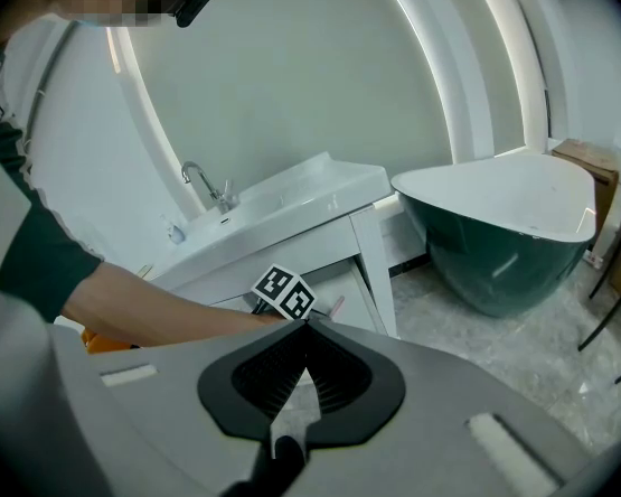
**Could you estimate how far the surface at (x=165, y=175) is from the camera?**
66.1 cm

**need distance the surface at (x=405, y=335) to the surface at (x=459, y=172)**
84.1 cm

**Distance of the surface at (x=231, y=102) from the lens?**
62.1 cm

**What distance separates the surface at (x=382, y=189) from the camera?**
27.6 cm

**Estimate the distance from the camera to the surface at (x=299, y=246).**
32.3 cm

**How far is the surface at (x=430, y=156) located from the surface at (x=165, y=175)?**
147.0 cm

